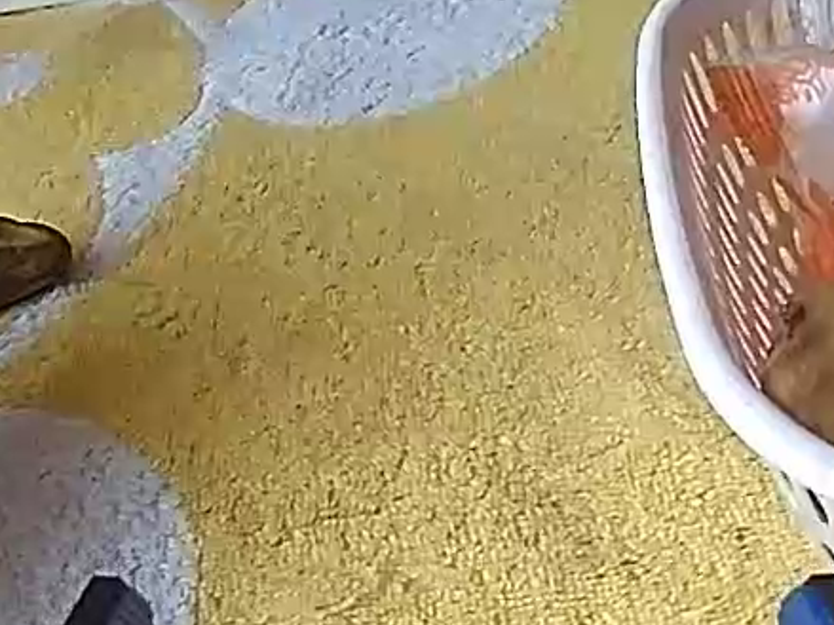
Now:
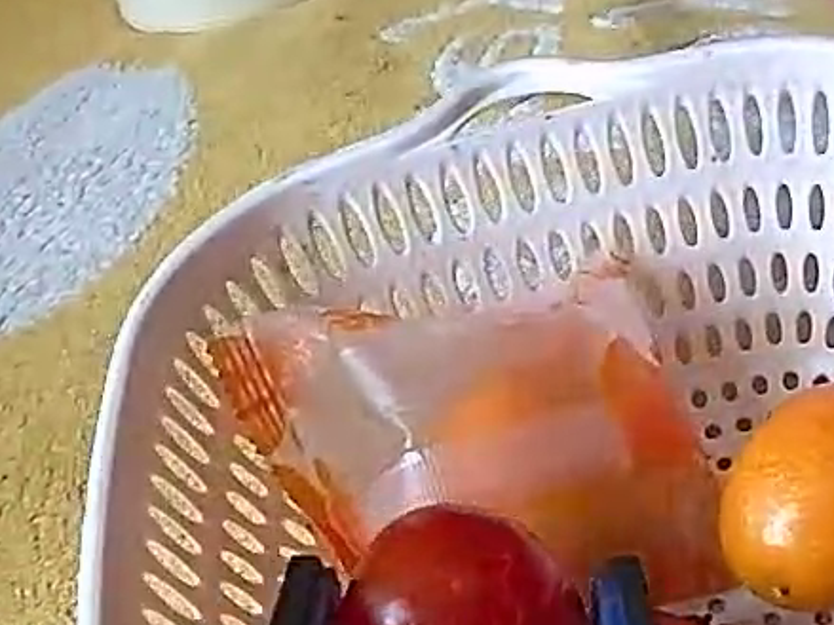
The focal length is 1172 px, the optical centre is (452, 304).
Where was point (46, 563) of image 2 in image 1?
[434, 305]
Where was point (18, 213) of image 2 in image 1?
[381, 26]
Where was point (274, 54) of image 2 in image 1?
out of view
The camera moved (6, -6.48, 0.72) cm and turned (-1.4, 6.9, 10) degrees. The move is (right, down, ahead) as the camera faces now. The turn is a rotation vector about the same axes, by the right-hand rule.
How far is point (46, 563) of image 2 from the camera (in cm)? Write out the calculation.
Match in image 1: (434, 305)
Lens distortion: too large to triangulate
Estimated depth ≈ 26.5 cm
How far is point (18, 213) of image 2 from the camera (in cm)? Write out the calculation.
Match in image 1: (381, 26)
Lens distortion: too large to triangulate
Estimated depth ≈ 38.0 cm
